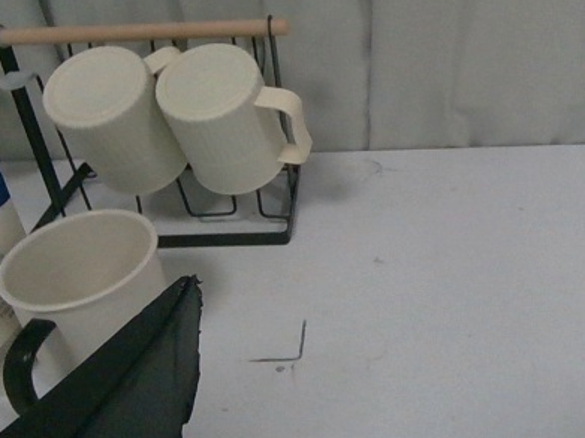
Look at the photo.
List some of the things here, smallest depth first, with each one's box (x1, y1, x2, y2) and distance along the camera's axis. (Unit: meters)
white mug: [43, 46, 187, 194]; 0.415 m
white mug: [156, 43, 311, 194]; 0.428 m

